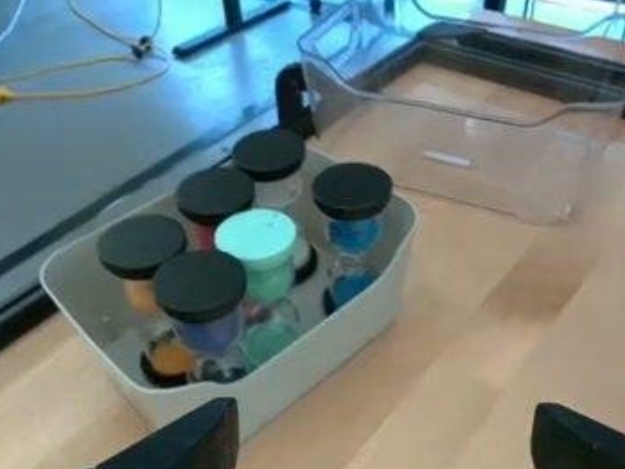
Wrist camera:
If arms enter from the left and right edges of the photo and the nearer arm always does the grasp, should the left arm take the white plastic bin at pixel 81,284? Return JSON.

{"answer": "yes"}

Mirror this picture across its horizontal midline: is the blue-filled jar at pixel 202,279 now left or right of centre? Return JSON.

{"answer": "left"}

